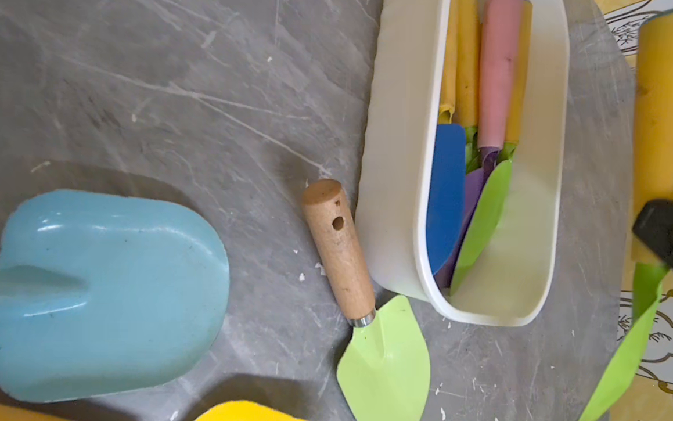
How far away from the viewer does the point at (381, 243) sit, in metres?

0.219 m

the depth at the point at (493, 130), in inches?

10.6 in

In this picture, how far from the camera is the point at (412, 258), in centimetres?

19.7 cm

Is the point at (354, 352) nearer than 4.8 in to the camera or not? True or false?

False

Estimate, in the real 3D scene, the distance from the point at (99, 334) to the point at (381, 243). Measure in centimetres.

14.1 cm

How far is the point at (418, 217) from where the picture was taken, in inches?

7.5 in

